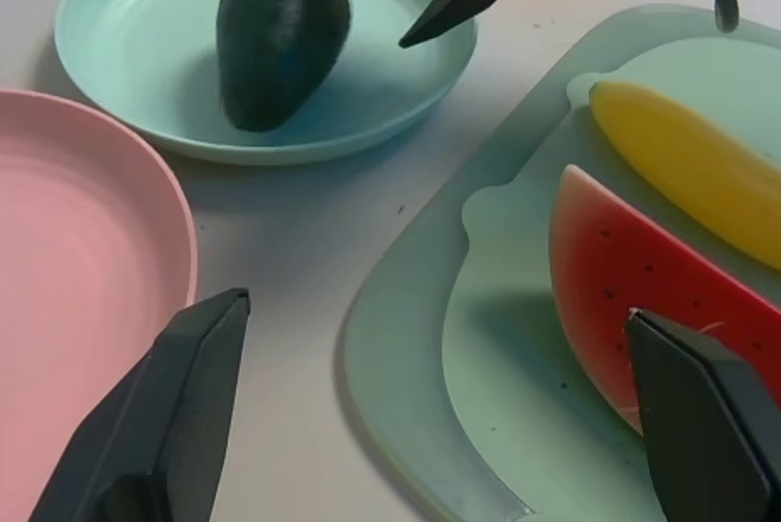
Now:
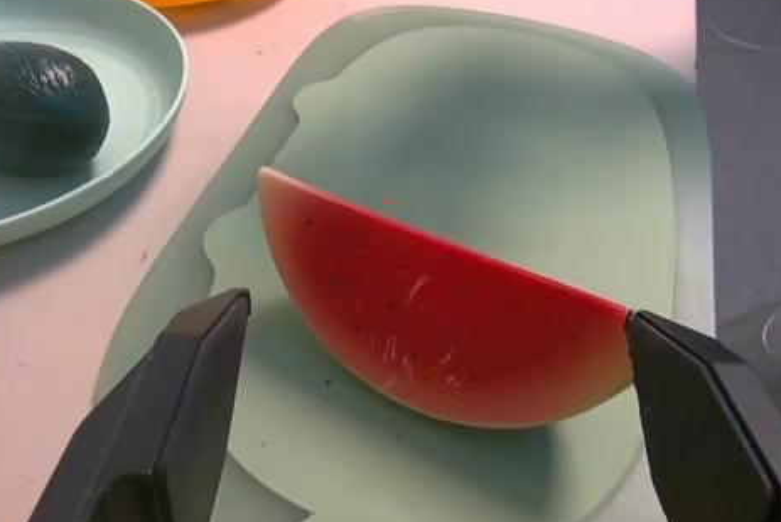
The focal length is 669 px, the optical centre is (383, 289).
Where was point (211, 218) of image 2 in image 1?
[470, 189]
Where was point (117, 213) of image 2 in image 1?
[381, 160]
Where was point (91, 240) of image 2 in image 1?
[355, 181]
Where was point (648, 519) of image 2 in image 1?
out of view
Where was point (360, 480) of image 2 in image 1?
[582, 494]
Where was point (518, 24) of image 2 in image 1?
out of view
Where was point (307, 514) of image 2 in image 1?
[528, 510]
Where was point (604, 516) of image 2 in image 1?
out of view
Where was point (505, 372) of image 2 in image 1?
hidden
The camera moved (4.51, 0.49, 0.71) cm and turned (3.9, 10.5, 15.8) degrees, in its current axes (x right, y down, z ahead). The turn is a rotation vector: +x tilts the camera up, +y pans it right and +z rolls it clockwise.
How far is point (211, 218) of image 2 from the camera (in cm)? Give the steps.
Match in image 1: (470, 189)
Lens distortion: small
With the camera's turn undone = (470, 189) rotated by (-3.9, -10.5, -15.8) degrees = (324, 232)
Shift in x = 324 − 211 = 113 px
Pixels from centre = 324 − 383 = -59 px
Depth = (focal length × move right − pixels from centre × move ahead) / shift = (669 × 4.51 − (-59) × 0.71) / 113 = (3017.19 − (-41.89)) / 113 = 3059.08 / 113 = 27.1 cm
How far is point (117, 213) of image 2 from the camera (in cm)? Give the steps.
Match in image 1: (381, 160)
Lens distortion: small
With the camera's turn undone = (381, 160) rotated by (-3.9, -10.5, -15.8) degrees = (230, 226)
Shift in x = 230 − 117 = 113 px
Pixels from centre = 230 − 383 = -153 px
Depth = (focal length × move right − pixels from centre × move ahead) / shift = (669 × 4.51 − (-153) × 0.71) / 113 = (3017.19 − (-108.63)) / 113 = 3125.82 / 113 = 27.7 cm
